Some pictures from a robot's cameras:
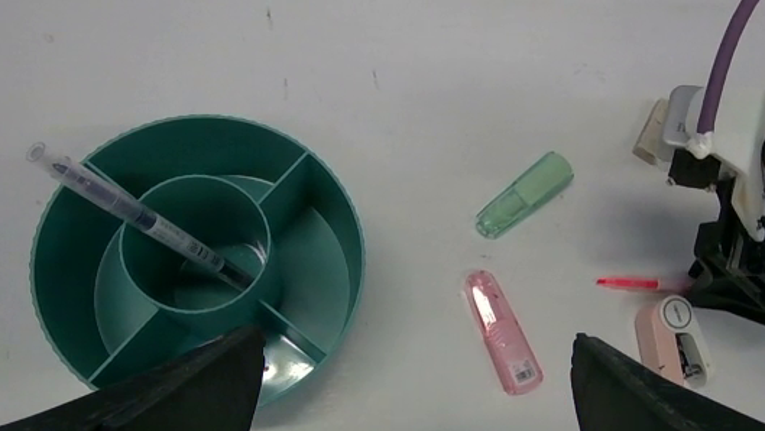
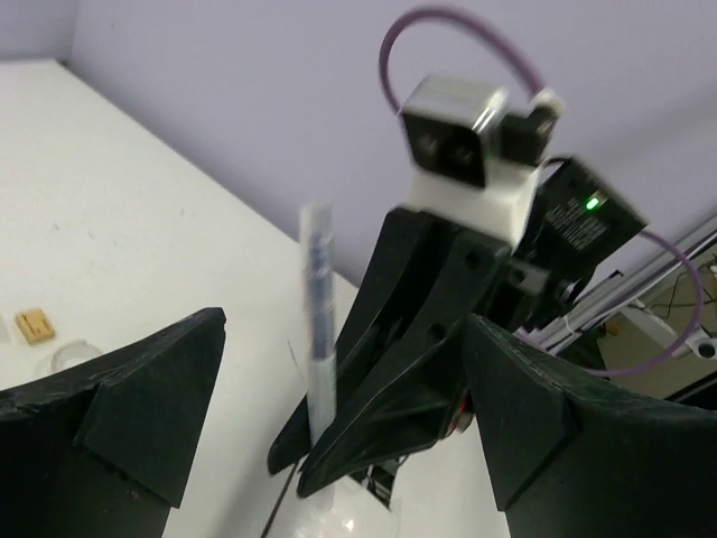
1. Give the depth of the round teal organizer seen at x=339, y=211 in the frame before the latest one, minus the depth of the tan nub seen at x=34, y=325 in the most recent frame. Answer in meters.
-0.116 metres
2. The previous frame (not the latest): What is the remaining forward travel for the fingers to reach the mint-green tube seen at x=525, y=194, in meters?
0.221 metres
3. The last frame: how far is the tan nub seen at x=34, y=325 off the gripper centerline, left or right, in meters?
left by 0.315 metres
